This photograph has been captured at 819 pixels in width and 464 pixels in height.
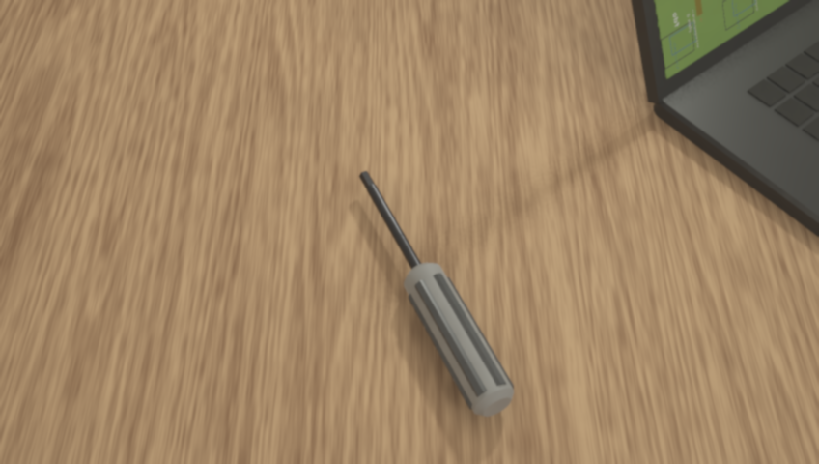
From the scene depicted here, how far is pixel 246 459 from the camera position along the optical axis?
0.376 meters

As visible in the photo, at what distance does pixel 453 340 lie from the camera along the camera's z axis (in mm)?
394

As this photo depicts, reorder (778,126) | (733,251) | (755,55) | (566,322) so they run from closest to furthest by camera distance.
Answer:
(566,322) → (733,251) → (778,126) → (755,55)

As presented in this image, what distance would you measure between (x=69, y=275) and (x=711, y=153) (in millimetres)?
343

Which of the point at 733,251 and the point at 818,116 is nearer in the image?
the point at 733,251

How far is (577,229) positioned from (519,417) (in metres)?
0.113

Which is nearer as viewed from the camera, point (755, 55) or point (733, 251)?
point (733, 251)

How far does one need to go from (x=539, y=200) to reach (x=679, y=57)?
123 millimetres

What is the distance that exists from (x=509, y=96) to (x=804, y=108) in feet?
0.550

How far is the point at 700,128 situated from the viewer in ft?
1.629

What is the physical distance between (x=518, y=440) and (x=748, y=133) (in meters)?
0.229

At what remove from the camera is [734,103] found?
510mm

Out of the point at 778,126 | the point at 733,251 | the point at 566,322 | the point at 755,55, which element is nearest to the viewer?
the point at 566,322

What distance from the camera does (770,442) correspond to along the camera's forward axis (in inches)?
15.58

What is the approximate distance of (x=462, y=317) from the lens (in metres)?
0.400

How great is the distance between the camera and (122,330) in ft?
1.344

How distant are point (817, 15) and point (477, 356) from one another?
34.4 centimetres

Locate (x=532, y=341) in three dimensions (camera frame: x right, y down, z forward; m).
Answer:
(0.058, 0.051, 0.420)

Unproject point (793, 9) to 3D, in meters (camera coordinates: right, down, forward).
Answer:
(0.242, -0.140, 0.564)

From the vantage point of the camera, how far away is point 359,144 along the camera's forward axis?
0.489 m

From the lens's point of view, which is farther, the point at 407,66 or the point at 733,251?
the point at 407,66

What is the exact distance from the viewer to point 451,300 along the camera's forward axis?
0.405 m

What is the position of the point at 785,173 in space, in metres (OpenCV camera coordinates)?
(0.201, -0.031, 0.479)
